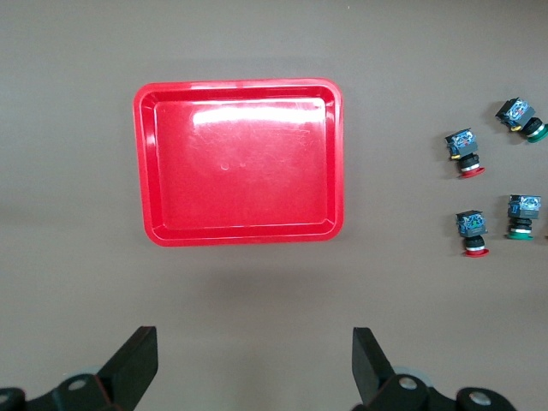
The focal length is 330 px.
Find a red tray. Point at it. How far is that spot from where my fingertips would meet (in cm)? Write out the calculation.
Where the fingertips would meet: pixel (255, 334), depth ≈ 16.4 cm
Red tray: pixel (241, 157), depth ≈ 55.9 cm
Ahead = object depth − fingertip depth = 55.9 − 16.4 = 39.5 cm
Right of the fingertips ≈ -5.0 cm
Down from the fingertips ≈ -14.8 cm
Total distance = √(ahead² + right² + down²) = √(39.5² + (-5.0)² + (-14.8)²) = 42.5 cm
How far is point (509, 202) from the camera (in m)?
0.587
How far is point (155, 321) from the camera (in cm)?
60.2
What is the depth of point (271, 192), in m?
0.569
